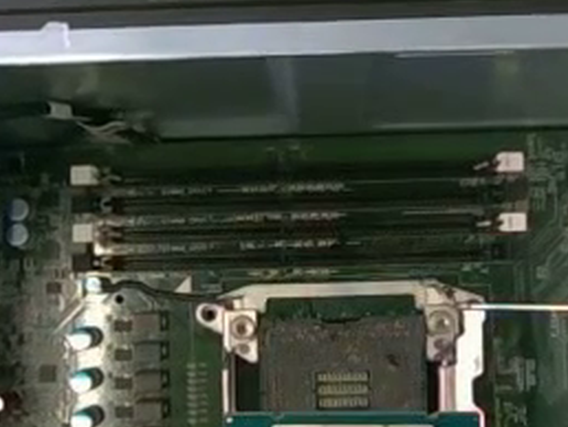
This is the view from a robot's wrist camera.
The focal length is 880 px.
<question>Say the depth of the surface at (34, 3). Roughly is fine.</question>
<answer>I'd say 17 cm.</answer>
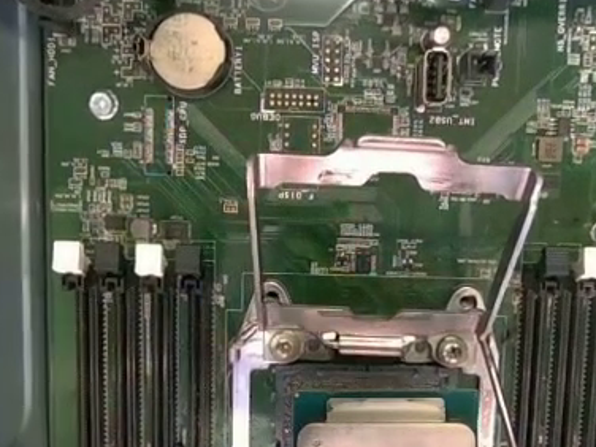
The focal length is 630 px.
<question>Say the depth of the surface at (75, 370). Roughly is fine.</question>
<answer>I'd say 18 cm.</answer>
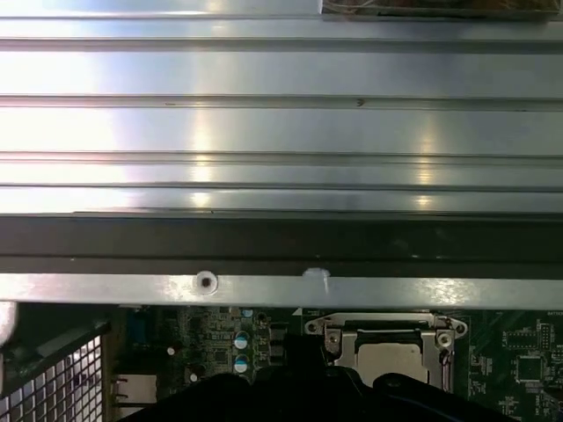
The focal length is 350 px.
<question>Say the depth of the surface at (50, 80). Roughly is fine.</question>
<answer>I'd say 24 cm.</answer>
